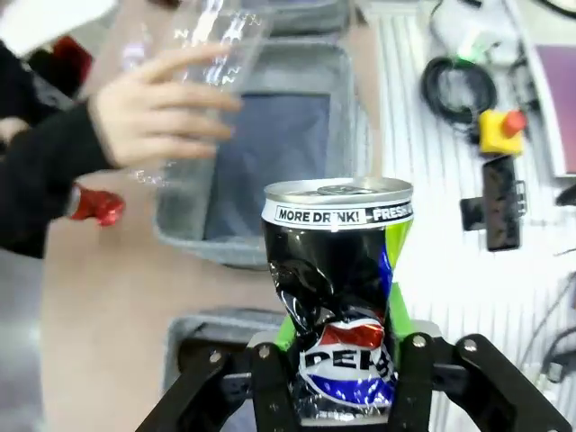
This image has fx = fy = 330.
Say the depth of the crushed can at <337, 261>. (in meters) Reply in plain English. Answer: The crushed can at <337, 261> appears at a camera distance of 0.104 m.
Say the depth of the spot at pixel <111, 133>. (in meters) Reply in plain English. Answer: The spot at pixel <111, 133> appears at a camera distance of 0.244 m.
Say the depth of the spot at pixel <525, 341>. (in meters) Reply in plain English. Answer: The spot at pixel <525, 341> appears at a camera distance of 0.448 m.
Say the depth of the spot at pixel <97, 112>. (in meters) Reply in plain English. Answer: The spot at pixel <97, 112> appears at a camera distance of 0.238 m.
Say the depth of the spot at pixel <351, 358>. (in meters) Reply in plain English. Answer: The spot at pixel <351, 358> appears at a camera distance of 0.108 m.
